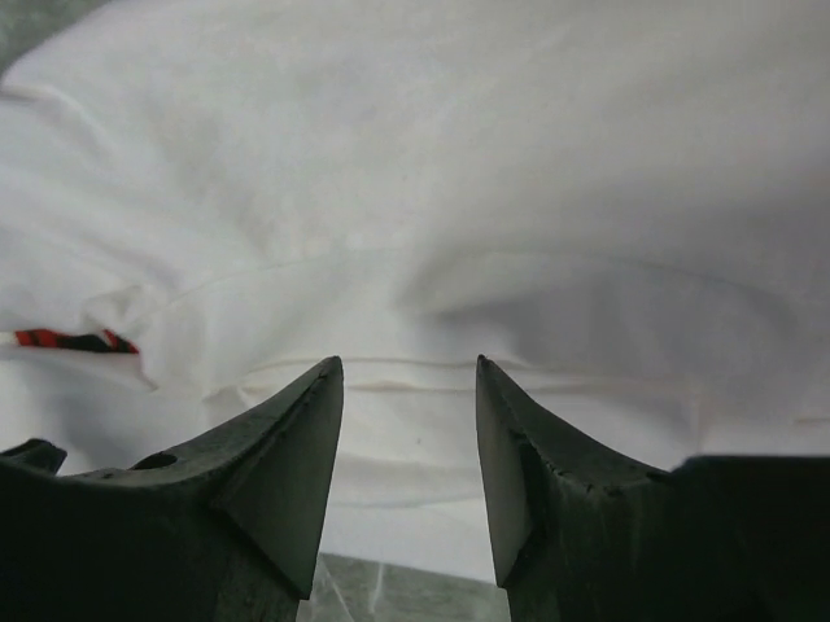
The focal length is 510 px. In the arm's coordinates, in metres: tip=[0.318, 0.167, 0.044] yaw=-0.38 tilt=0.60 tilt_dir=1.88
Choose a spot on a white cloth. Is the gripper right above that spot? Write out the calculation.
White cloth: pixel (568, 191)
Where the gripper would land: (446, 328)
Gap right in the picture ≈ 0.036 m
Gap up in the picture ≈ 0.050 m
Picture right, in the arm's axes = (cos(yaw), sin(yaw)) = (cos(-0.38), sin(-0.38)) = (0.929, -0.371)
Picture up, in the arm's axes = (-sin(yaw), cos(yaw)) = (0.371, 0.929)
Move = gap right × picture right + gap up × picture up = 0.036 × (0.929, -0.371) + 0.050 × (0.371, 0.929) = (0.052, 0.033) m
New position = tip + move = (0.318, 0.167) + (0.052, 0.033) = (0.370, 0.200) m
Distance to move = √(0.052² + 0.033²) = 0.062 m
Lined up (within 0.02 m)? 0.062 ≥ 0.02, so no
